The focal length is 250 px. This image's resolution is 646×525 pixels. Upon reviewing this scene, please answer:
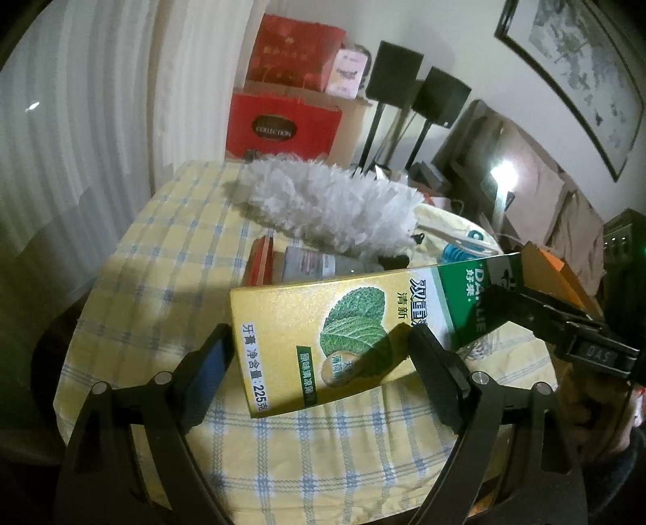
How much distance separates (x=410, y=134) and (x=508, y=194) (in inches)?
22.81

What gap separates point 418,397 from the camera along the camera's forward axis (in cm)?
18.3

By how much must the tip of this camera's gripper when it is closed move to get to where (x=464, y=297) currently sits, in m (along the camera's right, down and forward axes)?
(0.089, -0.012, 0.004)

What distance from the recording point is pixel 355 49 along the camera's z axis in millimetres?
534

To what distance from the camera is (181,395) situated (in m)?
0.063

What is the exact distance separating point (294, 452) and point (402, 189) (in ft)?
0.823

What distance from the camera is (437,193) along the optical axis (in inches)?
34.14

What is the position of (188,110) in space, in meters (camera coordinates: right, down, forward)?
(-0.225, -0.255, 0.323)

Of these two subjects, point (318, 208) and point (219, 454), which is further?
point (318, 208)

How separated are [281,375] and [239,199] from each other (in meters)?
0.259

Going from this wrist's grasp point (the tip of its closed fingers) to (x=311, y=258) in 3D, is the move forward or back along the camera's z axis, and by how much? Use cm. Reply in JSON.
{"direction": "forward", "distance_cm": 9.1}

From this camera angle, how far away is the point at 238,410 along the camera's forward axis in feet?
0.476

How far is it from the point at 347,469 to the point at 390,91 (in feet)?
2.937

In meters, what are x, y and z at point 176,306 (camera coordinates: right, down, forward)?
(-0.123, 0.040, 0.185)

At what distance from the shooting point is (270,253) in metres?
0.243

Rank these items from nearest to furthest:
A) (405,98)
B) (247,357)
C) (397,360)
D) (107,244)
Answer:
(247,357) < (397,360) < (107,244) < (405,98)

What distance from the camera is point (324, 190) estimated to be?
0.805 feet

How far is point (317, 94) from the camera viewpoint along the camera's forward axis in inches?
22.79

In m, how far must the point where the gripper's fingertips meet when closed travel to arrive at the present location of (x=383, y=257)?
0.144

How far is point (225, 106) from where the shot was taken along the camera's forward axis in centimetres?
42.6

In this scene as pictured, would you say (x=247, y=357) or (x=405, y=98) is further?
(x=405, y=98)

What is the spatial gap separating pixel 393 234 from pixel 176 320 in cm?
21.7

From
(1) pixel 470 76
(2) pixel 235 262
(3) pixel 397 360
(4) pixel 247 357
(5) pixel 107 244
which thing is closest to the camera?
(4) pixel 247 357

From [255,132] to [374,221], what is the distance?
0.495 metres

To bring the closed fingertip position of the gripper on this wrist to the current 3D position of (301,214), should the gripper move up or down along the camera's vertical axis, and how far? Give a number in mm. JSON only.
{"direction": "up", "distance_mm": 82}

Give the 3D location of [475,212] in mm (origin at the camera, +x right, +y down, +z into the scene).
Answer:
(532, -164, 725)

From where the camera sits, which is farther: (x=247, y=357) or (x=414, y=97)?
(x=414, y=97)
